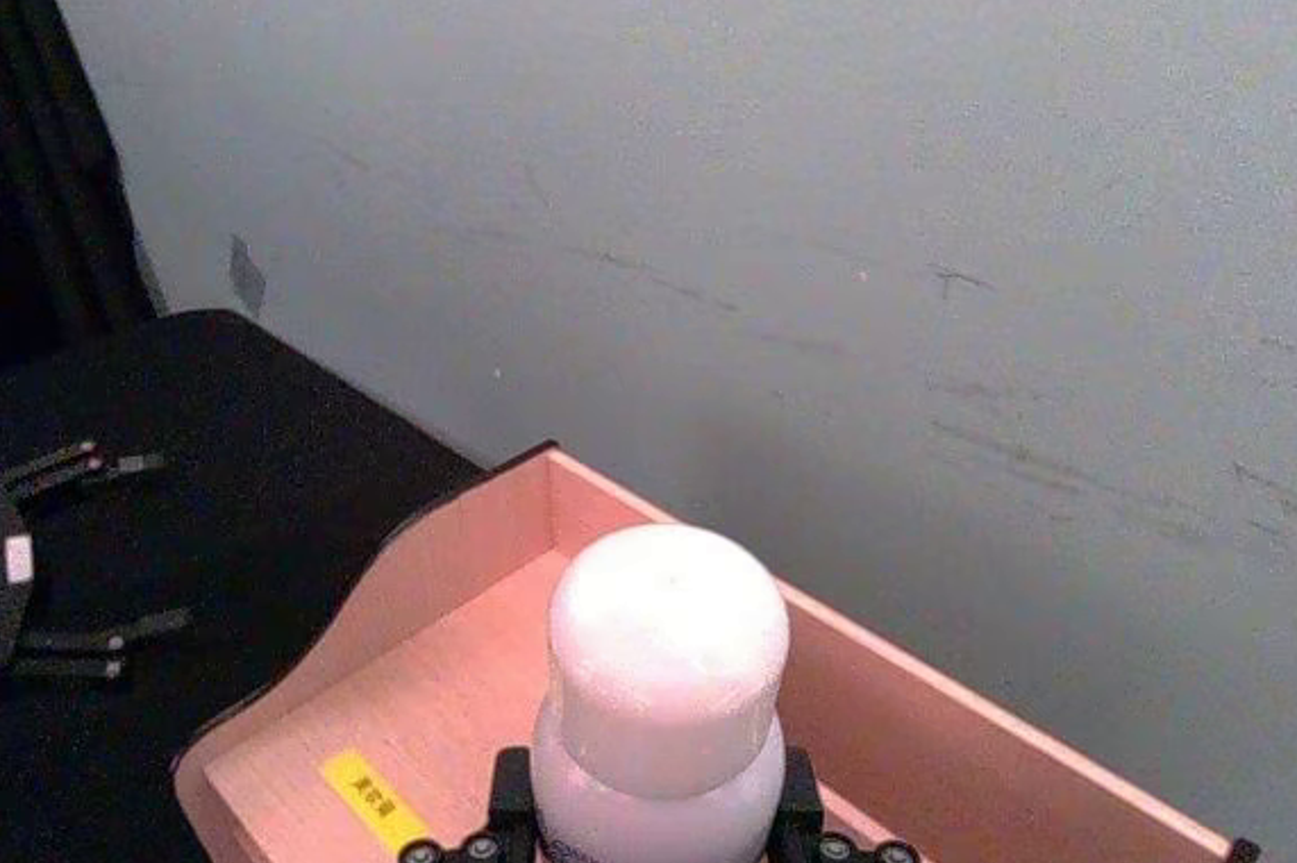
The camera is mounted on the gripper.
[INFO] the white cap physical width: 3.1 centimeters
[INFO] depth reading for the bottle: 12.0 centimeters
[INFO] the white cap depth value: 11.8 centimeters
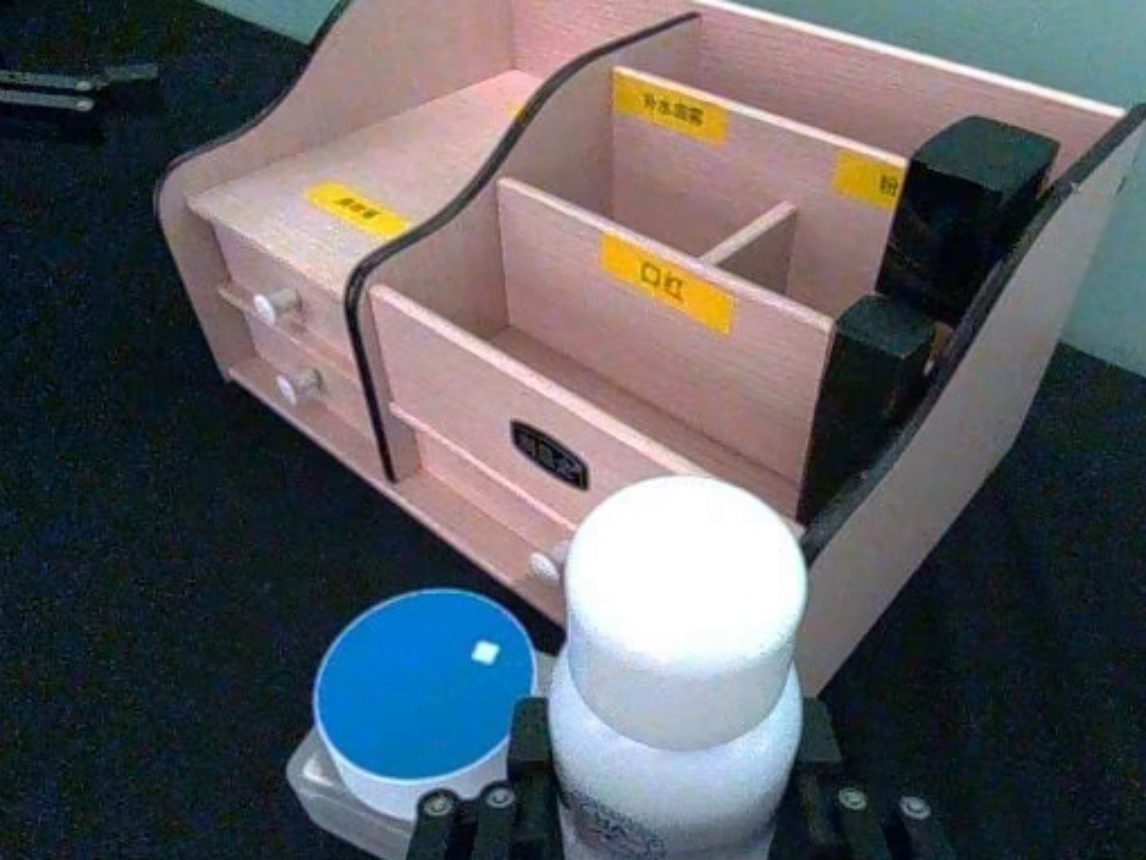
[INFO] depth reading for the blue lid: 21.6 centimeters
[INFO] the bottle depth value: 12.1 centimeters
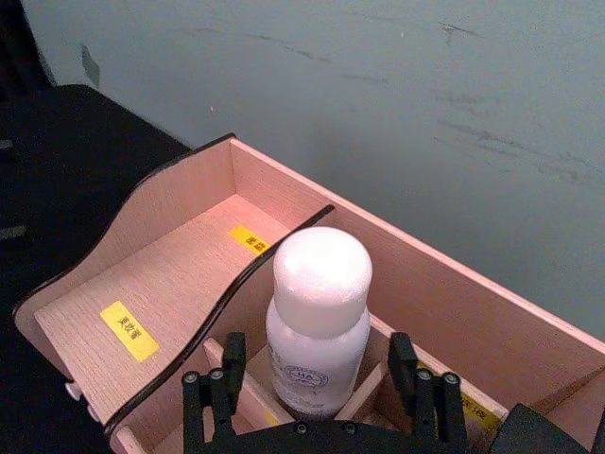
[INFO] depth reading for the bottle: 12.7 centimeters
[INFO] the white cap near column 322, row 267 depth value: 12.7 centimeters
